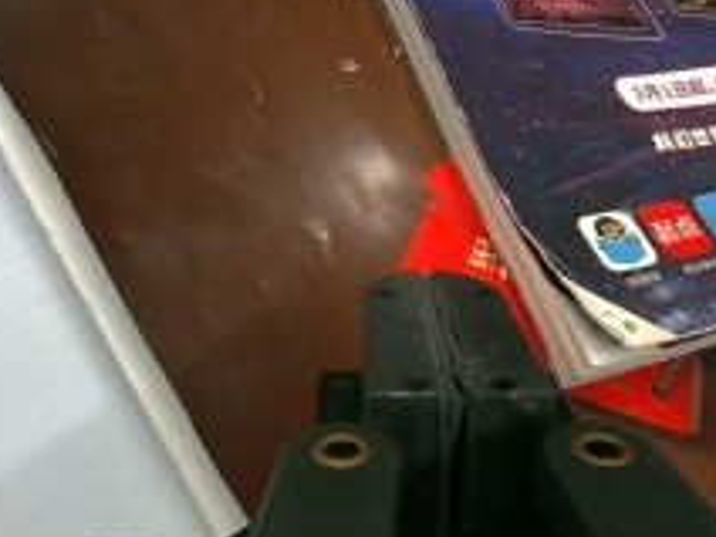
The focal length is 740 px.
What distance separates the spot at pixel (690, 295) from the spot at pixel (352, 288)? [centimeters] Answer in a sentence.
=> I get 6.0 centimeters.
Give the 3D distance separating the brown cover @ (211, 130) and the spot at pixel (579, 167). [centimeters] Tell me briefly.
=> 7.0 centimeters
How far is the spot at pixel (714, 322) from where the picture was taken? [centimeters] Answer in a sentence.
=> That's 12.6 centimeters.
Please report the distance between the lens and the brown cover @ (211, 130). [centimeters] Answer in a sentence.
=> The camera is 13.7 centimeters from the brown cover @ (211, 130).
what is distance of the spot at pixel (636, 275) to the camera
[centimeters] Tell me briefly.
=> Somewhere near 12.8 centimeters.
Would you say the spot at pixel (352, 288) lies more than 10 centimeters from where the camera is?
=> yep
